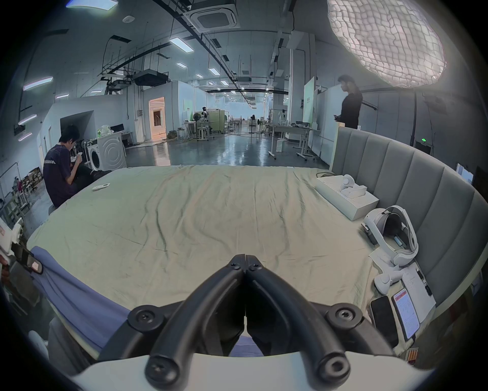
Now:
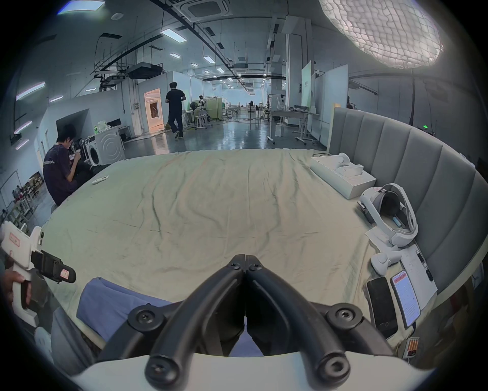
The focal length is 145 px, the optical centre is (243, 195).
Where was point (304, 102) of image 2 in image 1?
[306, 118]
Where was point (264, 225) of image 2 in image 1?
[273, 248]
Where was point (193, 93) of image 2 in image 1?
[196, 104]
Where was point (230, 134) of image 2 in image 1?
[231, 148]
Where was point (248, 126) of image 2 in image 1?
[249, 140]
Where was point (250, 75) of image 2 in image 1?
[253, 89]
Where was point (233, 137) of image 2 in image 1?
[234, 151]
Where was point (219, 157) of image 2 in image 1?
[225, 174]
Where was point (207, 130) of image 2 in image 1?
[208, 142]
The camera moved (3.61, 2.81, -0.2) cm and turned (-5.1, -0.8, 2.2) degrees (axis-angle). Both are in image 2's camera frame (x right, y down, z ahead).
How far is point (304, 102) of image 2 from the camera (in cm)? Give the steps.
In image 1: (306, 118)
Lens distortion: too large to triangulate
Estimated depth ≈ 329.1 cm
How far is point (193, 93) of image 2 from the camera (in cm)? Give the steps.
In image 1: (196, 104)
Lens distortion: too large to triangulate
Estimated depth ≈ 564.3 cm
